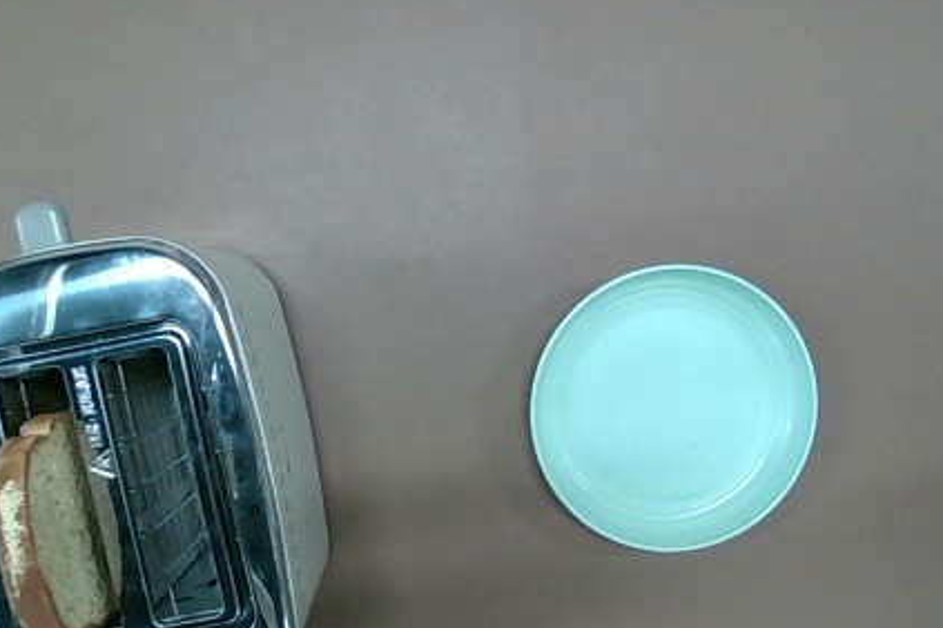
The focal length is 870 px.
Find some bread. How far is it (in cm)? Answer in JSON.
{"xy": [52, 511], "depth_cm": 39.9}
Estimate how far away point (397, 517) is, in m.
0.617
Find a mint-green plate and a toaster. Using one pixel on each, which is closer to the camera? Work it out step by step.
Mint-green plate: at (676, 381), depth ≈ 60.6 cm
Toaster: at (146, 337), depth ≈ 41.6 cm
Compare the depths: 41.6 < 60.6
Answer: toaster
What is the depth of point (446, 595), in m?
0.623
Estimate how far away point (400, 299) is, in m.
0.601
